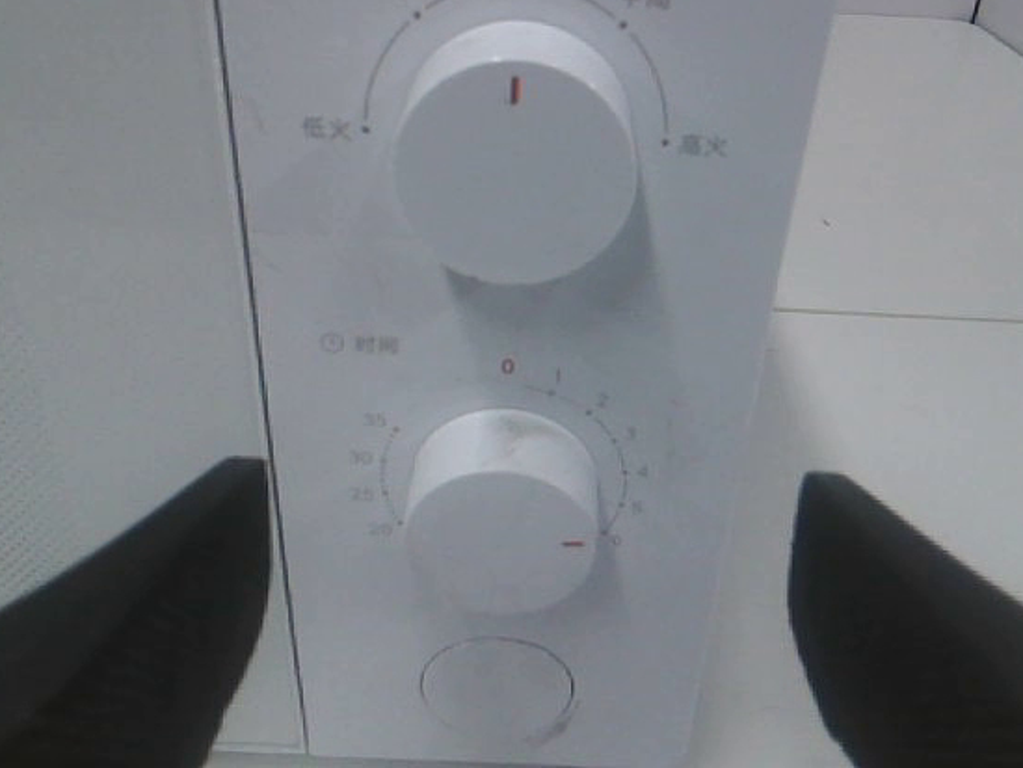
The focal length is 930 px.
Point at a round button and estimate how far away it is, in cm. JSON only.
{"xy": [499, 690], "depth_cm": 21.4}
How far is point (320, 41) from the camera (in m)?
0.142
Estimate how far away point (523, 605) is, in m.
0.179
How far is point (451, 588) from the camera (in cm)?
17.7
